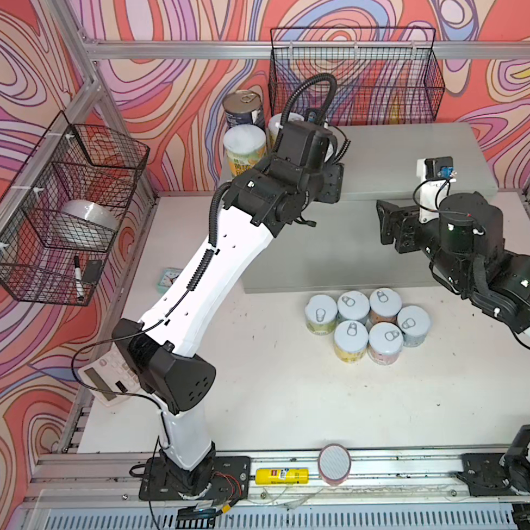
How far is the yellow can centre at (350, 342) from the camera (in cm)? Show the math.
Edges: (350, 319), (350, 364)
Physical span ~ 9.7 cm
Apparent span = 364 - 319 = 45 px
Focal length ~ 400 px
Depth = focal length * physical span / apparent span = 400 * 9.7 / 45 = 86.2 cm
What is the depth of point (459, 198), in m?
0.490
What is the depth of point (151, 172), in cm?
120.4
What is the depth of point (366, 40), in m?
0.935
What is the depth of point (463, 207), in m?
0.474
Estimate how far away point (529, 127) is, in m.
1.121
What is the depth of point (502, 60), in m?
0.981
